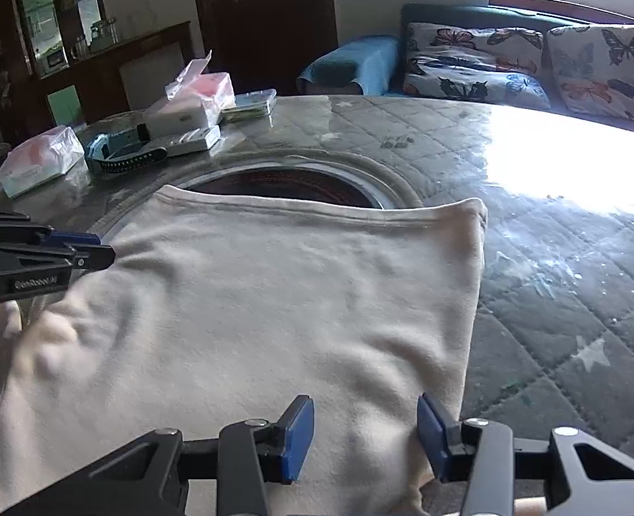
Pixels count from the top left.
> Ranking the spot at (516, 247) and the spot at (182, 185) by distance from the camera, which comes out farther? Answer in a sentence.
In terms of distance to the camera, between the spot at (516, 247) and the spot at (182, 185) the larger belongs to the spot at (182, 185).
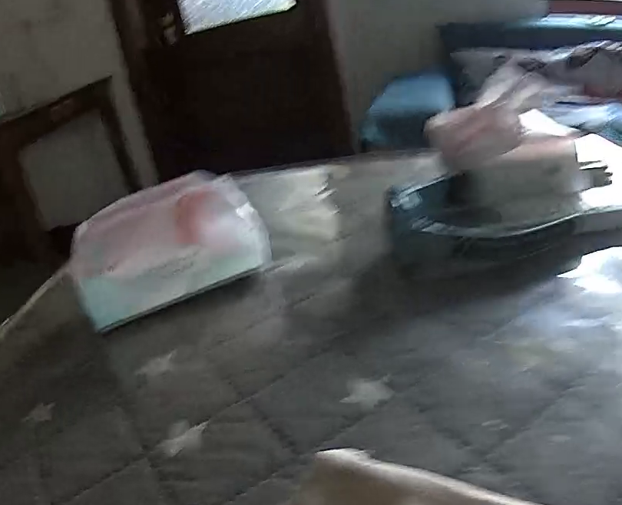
> Ranking the spot at (241, 424) and the spot at (109, 127) by distance from the camera, which comes out farther? Answer in a sentence.
In terms of distance to the camera, between the spot at (241, 424) and the spot at (109, 127) the larger belongs to the spot at (109, 127).
